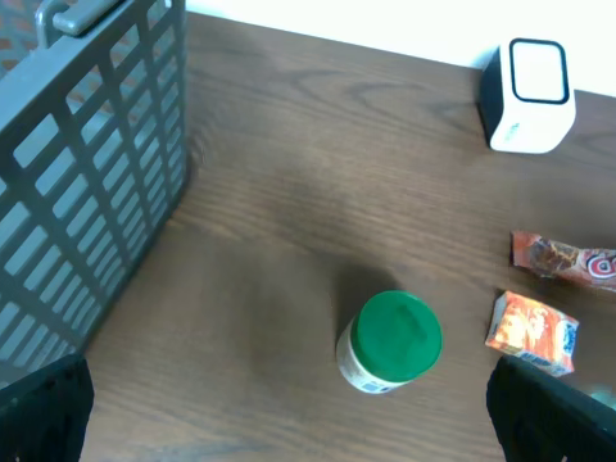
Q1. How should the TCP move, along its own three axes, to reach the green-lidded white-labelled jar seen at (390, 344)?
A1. right 7.7 centimeters / down 13.8 centimeters / forward 16.8 centimeters

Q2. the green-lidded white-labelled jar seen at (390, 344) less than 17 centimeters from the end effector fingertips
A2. no

